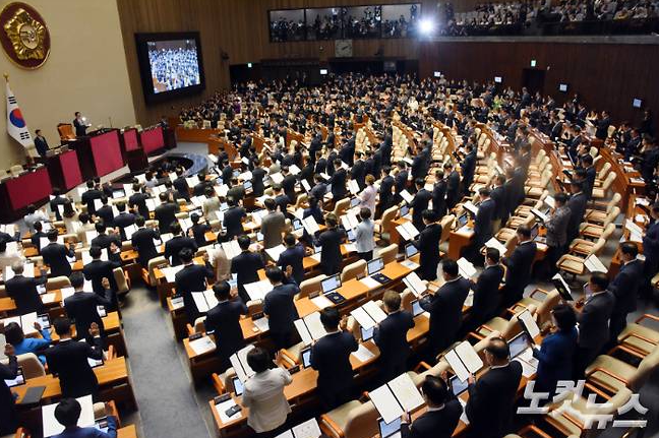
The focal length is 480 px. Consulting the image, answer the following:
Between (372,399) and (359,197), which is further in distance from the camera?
(359,197)

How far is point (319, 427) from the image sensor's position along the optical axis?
16.2ft

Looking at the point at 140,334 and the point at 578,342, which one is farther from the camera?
the point at 140,334

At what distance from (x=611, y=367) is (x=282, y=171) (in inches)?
340

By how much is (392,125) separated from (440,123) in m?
1.92

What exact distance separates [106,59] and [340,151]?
12.0m

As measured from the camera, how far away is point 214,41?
29981 millimetres

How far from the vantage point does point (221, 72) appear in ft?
102

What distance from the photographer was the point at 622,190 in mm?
11093

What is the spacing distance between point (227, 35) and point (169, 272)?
26.9 m

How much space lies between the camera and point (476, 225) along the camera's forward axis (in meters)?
8.47

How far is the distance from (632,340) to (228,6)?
1212 inches

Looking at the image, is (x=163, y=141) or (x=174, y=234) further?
(x=163, y=141)

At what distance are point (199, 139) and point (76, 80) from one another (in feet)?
19.1

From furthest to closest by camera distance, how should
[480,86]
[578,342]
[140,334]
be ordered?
[480,86] → [140,334] → [578,342]

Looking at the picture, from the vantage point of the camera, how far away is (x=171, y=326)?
8.02m

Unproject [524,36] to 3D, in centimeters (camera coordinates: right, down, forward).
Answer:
(878, -825, 2184)

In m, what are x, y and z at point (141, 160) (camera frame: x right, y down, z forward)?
(-7.32, -2.30, 18.86)

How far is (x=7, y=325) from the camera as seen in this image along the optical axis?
604cm

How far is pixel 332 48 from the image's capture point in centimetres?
3311

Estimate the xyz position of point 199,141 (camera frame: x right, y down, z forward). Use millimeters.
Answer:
(-6230, -3712, 23225)

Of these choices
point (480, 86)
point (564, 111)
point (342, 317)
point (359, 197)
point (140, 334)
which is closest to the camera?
point (342, 317)

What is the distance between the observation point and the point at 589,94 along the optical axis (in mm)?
18354
